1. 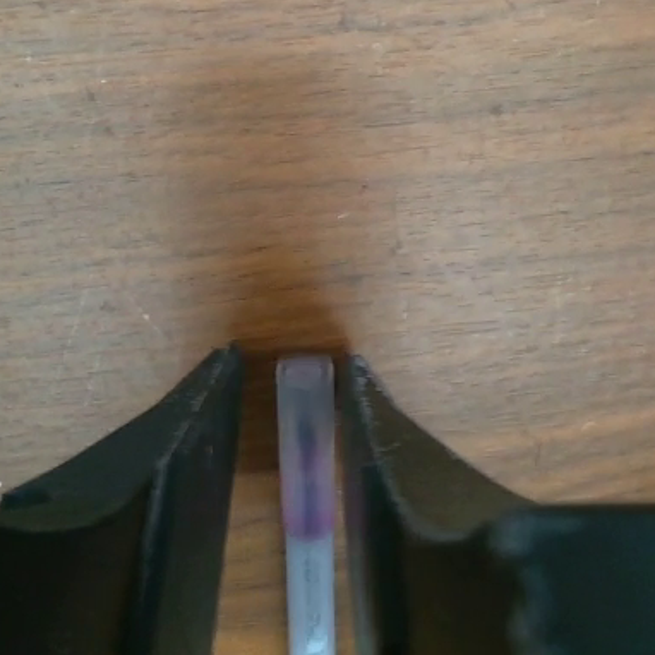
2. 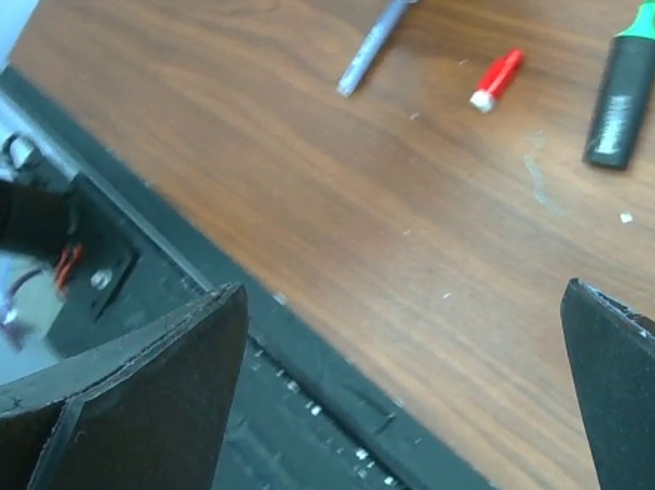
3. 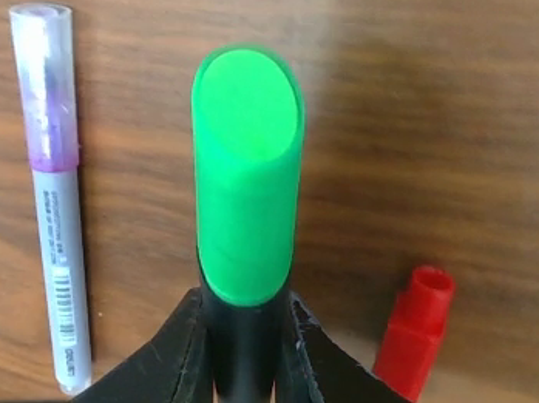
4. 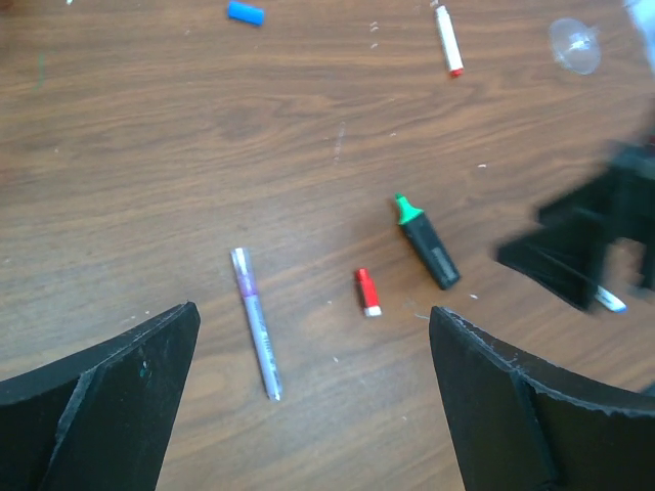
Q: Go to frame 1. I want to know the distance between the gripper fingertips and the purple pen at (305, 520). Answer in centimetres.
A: 3.4 centimeters away.
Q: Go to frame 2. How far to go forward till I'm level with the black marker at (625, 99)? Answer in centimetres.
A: Something like 17.0 centimeters.
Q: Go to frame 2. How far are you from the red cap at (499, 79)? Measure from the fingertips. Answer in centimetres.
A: Estimated at 23.7 centimeters.
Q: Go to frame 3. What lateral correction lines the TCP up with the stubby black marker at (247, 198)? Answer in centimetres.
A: Looks like 0.1 centimeters to the right.
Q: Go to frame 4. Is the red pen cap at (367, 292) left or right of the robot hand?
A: Right, judging by the image.
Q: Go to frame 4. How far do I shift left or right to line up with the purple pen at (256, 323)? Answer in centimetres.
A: About 5.0 centimeters to the left.
